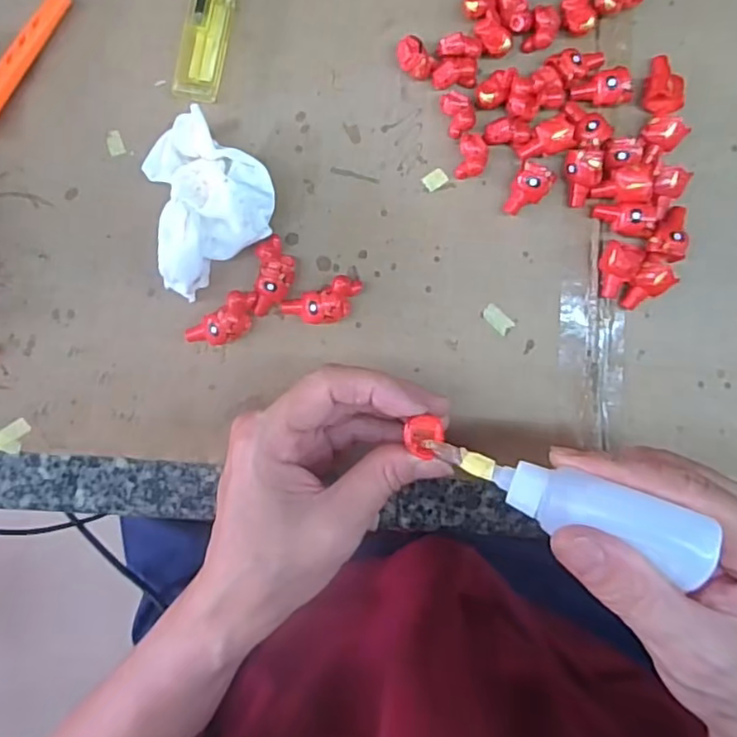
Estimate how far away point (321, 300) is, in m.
0.288
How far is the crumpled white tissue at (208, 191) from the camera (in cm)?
29.3
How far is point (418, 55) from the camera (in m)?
0.291
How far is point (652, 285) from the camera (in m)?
0.277
